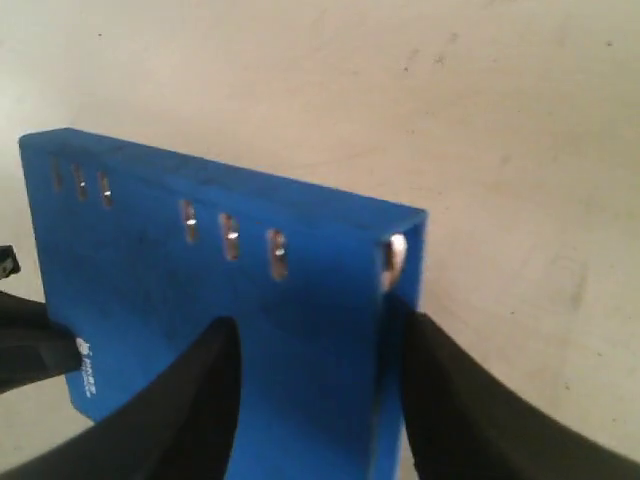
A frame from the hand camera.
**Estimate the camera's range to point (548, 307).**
14.5 cm

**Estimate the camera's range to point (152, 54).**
35.0 cm

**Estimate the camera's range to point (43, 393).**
34.0 cm

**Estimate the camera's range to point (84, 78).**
42.4 cm

